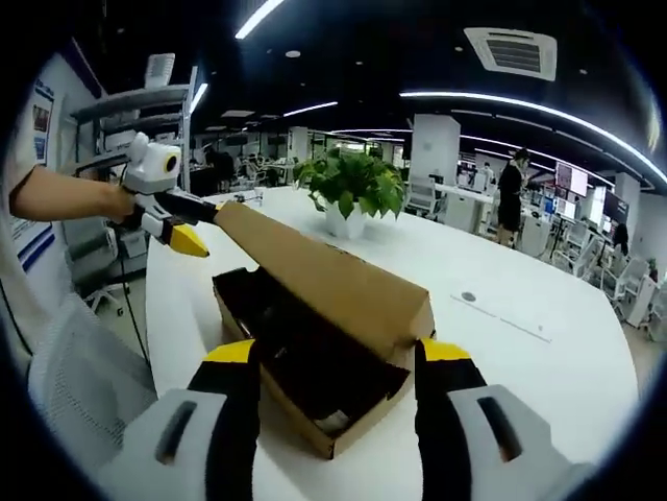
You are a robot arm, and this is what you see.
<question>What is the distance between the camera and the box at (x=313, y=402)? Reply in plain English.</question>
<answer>21.0 cm or so.</answer>
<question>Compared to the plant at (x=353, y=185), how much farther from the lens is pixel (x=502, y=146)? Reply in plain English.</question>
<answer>Approximately 353.7 cm.</answer>
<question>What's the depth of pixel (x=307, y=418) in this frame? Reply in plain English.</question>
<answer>Approximately 14.2 cm.</answer>
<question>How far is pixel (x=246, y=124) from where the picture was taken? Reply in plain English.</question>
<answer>The camera is 558.6 cm from pixel (x=246, y=124).</answer>
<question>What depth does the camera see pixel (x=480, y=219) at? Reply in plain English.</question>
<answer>It's roughly 280.8 cm from the lens.</answer>
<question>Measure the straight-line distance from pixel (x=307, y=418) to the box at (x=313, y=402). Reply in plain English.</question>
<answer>7.8 cm or so.</answer>
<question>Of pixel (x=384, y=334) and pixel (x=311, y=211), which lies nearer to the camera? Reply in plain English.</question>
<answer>Pixel (x=384, y=334) is nearer the lens.</answer>
